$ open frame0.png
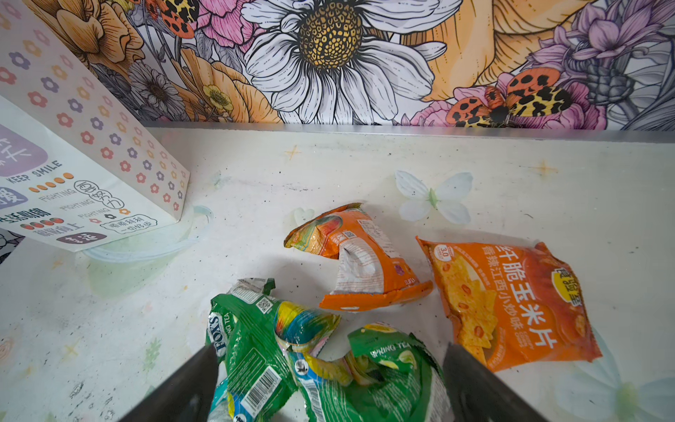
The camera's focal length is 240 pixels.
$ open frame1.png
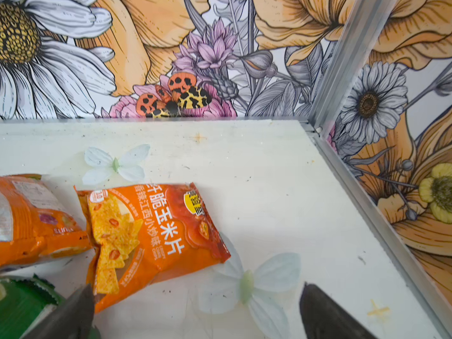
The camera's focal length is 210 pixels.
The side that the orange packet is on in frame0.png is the right.
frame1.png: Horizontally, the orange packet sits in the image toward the left.
